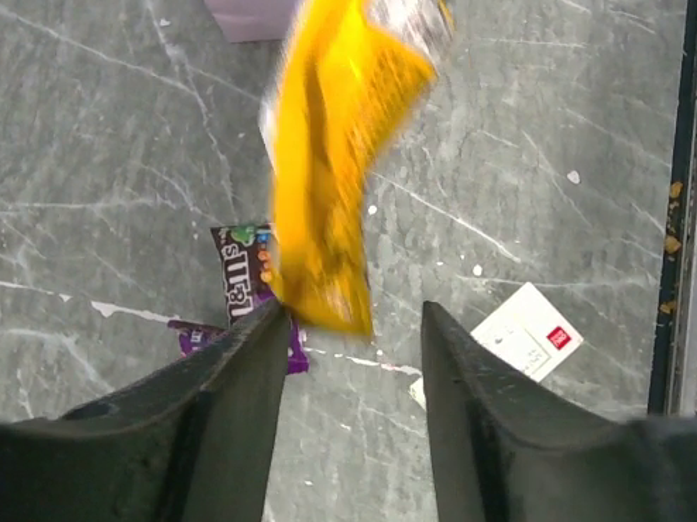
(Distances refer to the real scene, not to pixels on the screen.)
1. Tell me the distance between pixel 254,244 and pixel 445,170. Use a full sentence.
The segment joining pixel 254,244 and pixel 445,170 has a length of 0.160m.
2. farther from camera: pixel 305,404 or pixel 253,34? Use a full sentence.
Of the pair pixel 305,404 and pixel 253,34, the one farther out is pixel 253,34.
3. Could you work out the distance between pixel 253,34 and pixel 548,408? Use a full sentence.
Pixel 548,408 lies at a distance from pixel 253,34 of about 0.463m.
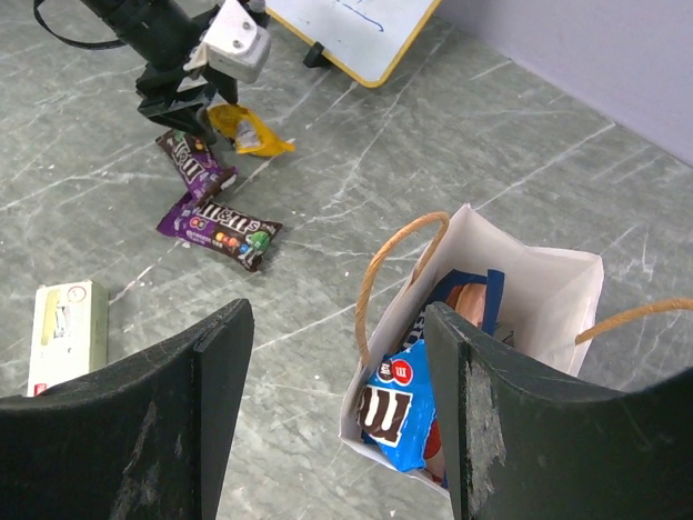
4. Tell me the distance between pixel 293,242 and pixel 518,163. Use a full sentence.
The segment joining pixel 293,242 and pixel 518,163 has a length of 0.272m.
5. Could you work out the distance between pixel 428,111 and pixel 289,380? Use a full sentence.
Pixel 289,380 lies at a distance from pixel 428,111 of about 0.351m.
